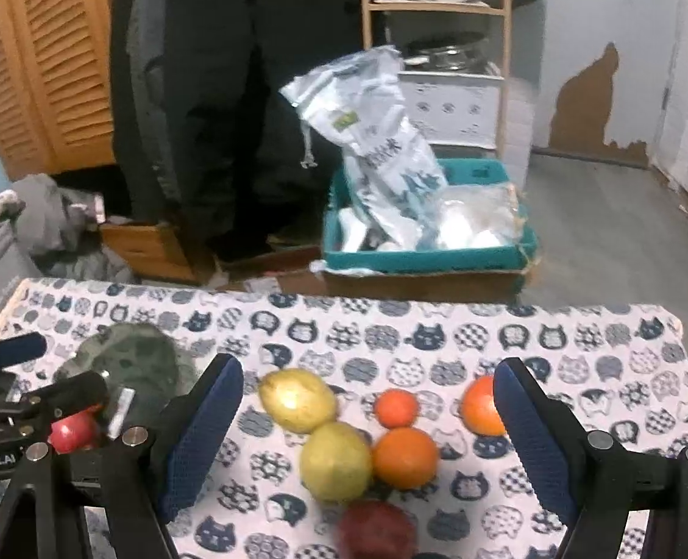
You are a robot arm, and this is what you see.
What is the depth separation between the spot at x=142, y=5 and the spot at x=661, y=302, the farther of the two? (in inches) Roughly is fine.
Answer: 14
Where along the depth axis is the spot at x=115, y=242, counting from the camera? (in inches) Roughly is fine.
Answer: 39
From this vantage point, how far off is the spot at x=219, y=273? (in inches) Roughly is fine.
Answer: 43
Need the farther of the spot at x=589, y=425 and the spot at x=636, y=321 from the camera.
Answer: spot at x=636, y=321
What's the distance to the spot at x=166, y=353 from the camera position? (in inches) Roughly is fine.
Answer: 18
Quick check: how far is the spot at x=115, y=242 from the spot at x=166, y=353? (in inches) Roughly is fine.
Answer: 29
